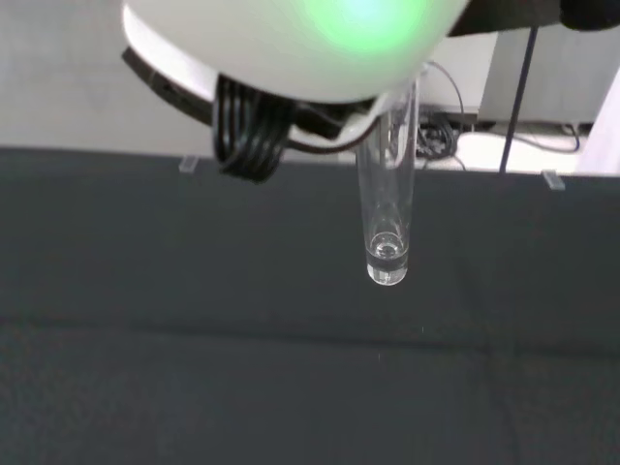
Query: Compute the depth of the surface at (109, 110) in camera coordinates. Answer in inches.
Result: 51.4
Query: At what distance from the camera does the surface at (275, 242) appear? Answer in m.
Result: 0.679
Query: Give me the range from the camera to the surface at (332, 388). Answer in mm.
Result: 510
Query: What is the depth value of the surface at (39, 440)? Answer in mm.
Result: 458
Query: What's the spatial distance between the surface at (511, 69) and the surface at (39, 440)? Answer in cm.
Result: 153.4
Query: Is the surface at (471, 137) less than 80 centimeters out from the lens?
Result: nope
